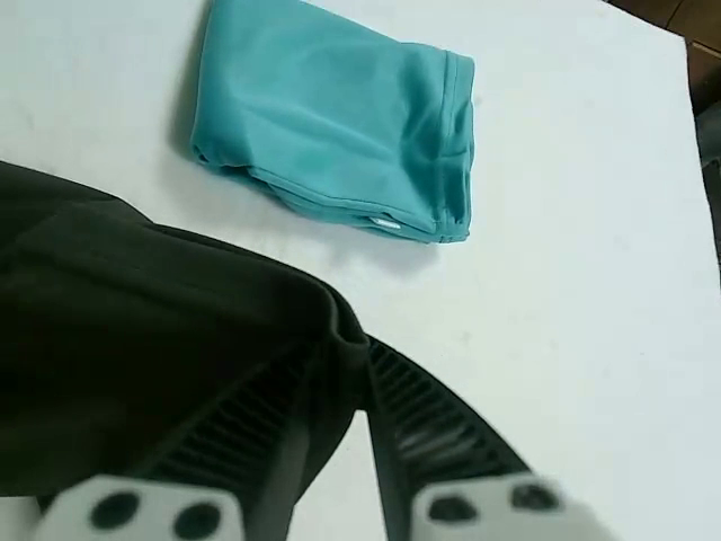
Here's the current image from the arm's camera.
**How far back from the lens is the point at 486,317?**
32.9 cm

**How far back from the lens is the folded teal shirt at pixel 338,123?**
28.8 cm

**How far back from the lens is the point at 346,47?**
30.6 cm

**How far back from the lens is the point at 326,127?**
28.1 cm

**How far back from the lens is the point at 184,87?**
28.2 cm

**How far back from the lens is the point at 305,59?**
29.1 cm

